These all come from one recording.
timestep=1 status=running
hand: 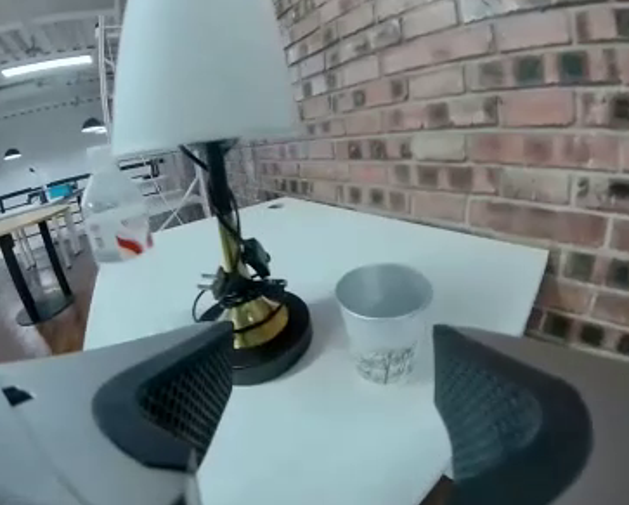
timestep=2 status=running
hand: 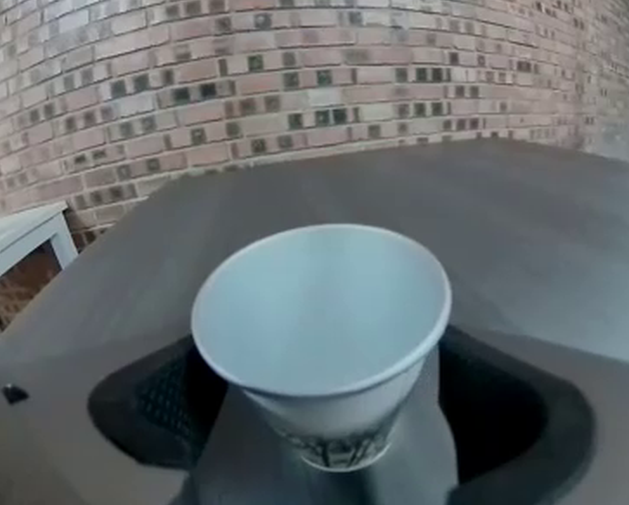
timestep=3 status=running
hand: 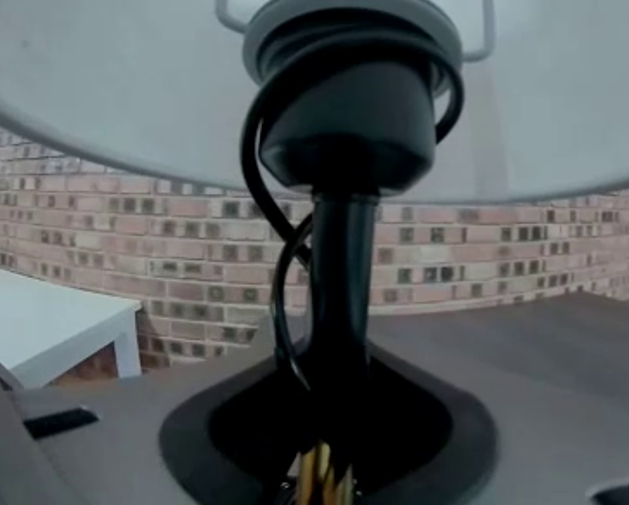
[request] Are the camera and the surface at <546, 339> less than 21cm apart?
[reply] No
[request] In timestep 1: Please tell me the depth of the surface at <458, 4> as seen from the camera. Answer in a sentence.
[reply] The depth is 27.3cm.
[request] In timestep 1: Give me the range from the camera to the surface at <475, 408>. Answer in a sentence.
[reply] It's about 6.8cm away.
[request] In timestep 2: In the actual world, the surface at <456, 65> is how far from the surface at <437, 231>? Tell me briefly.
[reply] approx 82.1cm
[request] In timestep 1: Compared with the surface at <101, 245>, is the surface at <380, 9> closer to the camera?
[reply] No
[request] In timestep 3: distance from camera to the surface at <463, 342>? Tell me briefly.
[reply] Looks like 53.9cm.
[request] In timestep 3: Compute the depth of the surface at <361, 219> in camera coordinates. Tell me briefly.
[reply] 7.8cm, roughly.
